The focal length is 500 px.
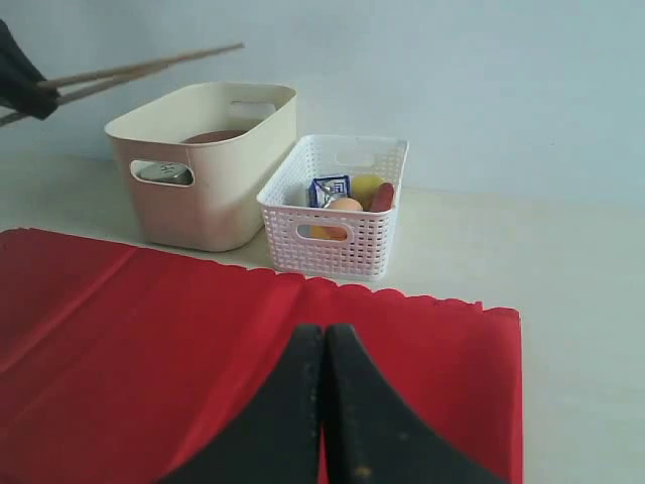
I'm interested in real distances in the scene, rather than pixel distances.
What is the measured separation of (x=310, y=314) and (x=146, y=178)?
26.2 cm

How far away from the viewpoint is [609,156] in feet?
2.068

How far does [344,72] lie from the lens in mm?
677

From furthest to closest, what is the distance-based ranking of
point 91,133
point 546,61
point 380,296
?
point 91,133
point 546,61
point 380,296

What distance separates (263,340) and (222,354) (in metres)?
0.039

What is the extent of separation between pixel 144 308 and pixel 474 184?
18.31 inches

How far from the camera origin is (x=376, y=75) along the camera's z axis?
0.666m

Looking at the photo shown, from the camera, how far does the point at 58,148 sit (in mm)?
915

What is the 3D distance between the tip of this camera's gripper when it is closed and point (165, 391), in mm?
334

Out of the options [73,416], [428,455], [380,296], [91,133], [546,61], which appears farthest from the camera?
[91,133]

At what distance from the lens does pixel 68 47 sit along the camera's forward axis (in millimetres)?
795

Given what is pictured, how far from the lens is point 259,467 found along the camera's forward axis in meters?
0.063

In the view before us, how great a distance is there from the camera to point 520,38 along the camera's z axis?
0.590 meters

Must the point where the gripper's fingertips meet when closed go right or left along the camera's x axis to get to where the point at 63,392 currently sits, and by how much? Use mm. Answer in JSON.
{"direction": "left", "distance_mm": 212}

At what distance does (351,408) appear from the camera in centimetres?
8.0

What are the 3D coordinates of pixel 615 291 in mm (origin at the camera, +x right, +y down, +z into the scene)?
(299, 70, 509)

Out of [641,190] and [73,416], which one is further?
[641,190]

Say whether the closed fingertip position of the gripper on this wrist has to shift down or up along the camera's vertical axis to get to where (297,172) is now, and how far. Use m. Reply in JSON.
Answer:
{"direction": "up", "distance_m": 0.099}

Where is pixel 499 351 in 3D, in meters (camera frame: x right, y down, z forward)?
(0.154, 0.111, 0.430)

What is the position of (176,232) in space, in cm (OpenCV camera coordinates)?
(-17.1, 1.2, 59.4)

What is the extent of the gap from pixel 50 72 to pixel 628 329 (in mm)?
888

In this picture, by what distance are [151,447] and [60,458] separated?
6.4 cm

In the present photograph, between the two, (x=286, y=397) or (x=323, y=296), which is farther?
(x=323, y=296)

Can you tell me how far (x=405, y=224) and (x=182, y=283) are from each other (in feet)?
0.935

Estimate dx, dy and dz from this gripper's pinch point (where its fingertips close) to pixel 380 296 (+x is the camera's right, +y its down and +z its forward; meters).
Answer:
(0.060, 0.042, 0.385)

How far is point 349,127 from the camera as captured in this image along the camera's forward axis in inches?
28.26
